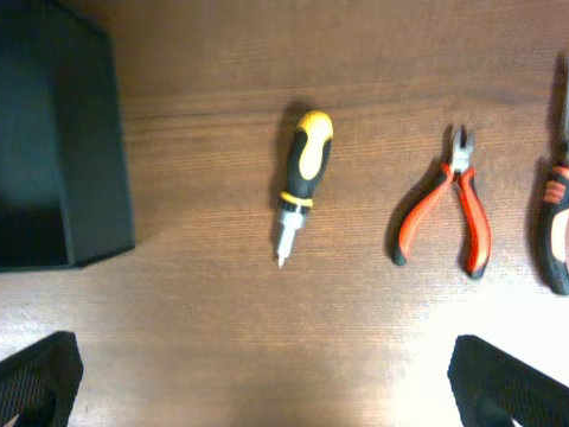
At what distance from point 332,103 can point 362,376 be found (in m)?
0.222

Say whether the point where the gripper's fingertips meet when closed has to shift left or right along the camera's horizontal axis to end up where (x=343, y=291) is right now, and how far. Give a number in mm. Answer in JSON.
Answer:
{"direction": "right", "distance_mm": 52}

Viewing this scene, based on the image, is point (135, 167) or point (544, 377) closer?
point (544, 377)

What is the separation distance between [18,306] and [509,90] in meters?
0.453

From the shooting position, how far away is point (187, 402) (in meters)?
0.336

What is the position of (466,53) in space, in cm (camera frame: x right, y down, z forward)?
(13.5, -11.8, 29.0)

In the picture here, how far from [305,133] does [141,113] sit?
5.64 inches

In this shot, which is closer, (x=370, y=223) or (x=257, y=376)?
(x=370, y=223)

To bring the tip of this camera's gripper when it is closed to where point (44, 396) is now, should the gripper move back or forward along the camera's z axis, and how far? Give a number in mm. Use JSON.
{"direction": "back", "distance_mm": 17}

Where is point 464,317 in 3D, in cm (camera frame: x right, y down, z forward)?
(14.0, 8.1, 30.8)

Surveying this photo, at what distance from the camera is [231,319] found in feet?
1.068

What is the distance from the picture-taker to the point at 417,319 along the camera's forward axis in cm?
31.1

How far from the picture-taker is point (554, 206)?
0.935ft

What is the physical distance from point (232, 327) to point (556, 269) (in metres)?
0.251

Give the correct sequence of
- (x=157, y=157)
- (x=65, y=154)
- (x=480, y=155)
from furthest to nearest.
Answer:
(x=157, y=157) → (x=480, y=155) → (x=65, y=154)

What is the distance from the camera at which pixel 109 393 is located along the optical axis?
1.124 feet

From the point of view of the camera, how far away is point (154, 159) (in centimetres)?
31.9

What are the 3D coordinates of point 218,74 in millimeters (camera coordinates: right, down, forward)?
(-54, -113, 308)

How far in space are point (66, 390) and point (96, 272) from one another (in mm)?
273

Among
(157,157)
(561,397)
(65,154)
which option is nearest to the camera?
(561,397)

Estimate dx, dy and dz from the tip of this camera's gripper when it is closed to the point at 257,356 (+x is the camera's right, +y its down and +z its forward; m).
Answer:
(-0.018, 0.087, 0.232)

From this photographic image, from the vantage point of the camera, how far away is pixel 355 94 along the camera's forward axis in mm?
300

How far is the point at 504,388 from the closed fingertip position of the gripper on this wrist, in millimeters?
51

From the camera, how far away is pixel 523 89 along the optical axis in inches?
11.38

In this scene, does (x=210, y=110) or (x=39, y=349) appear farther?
(x=210, y=110)

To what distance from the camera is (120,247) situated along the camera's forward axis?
30.7cm

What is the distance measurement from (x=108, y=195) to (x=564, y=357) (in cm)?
37.4
